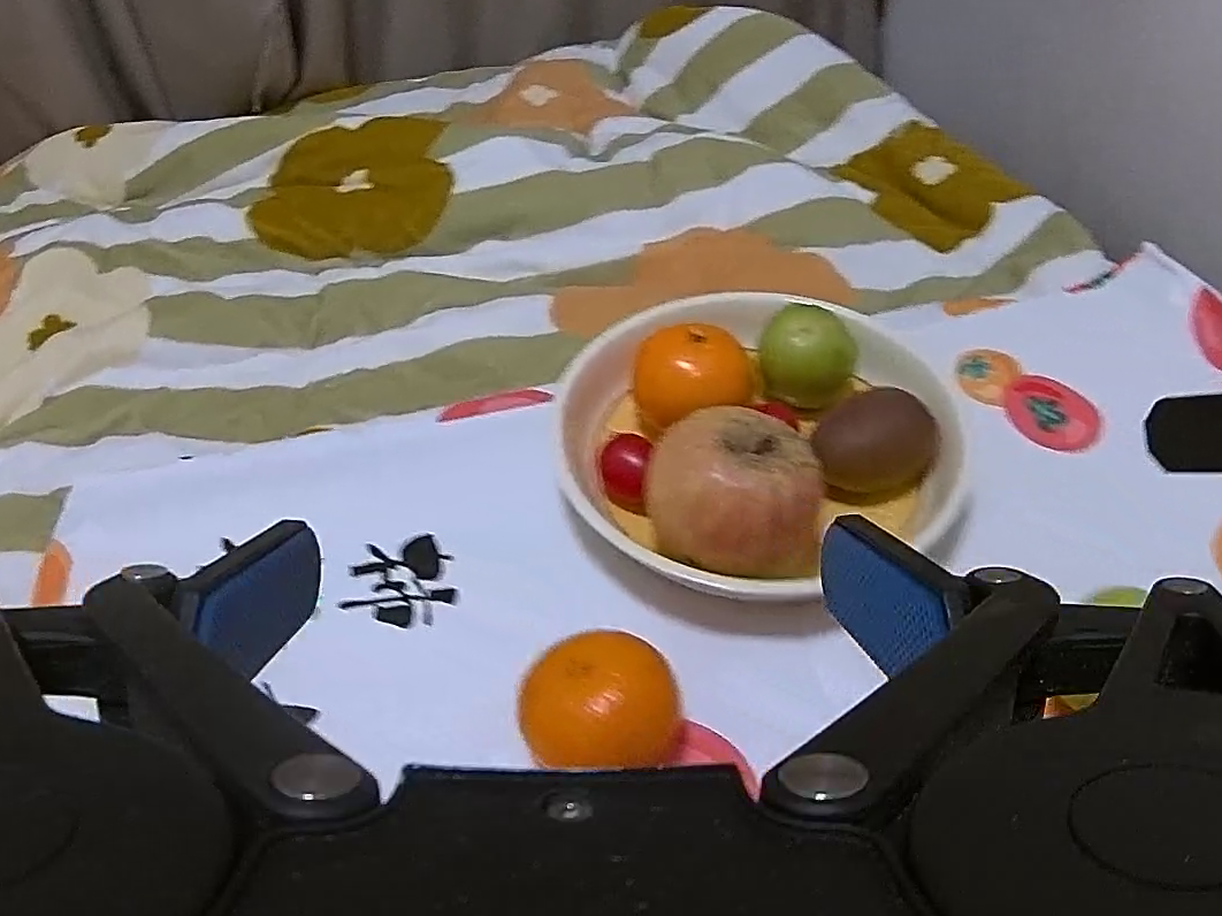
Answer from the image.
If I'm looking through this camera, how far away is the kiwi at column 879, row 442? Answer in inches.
14.5in

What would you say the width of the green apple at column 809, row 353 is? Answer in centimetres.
5.0cm

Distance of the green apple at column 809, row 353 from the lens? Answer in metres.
0.411m

